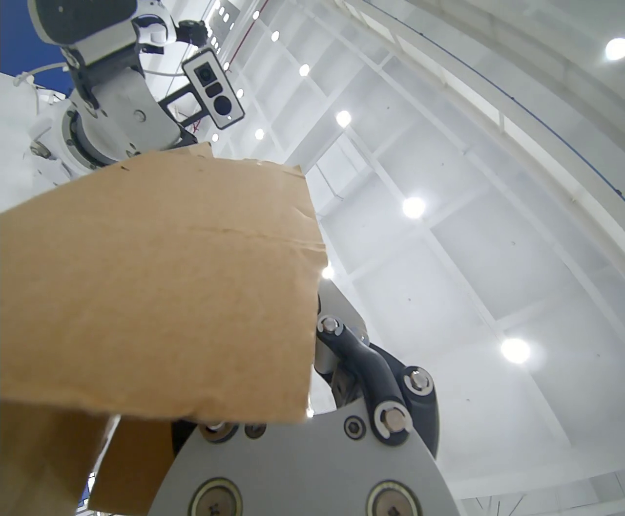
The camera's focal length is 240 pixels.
Question: Tell me how far into the scene point <414, 198> sits, measured from the camera. I need it in centimetres. Roughly is fine.
Answer: 442 centimeters

Question: i need the depth for point <519, 474>
I need it in centimetres. Roughly is fine.
Answer: 329 centimeters

Question: Tell me if point <503, 136> is beyond 200 centimeters from the camera. True or false?
Answer: true

Question: Is point <343, 37> less than 200 centimeters away from where the picture was taken? True or false?
Answer: false

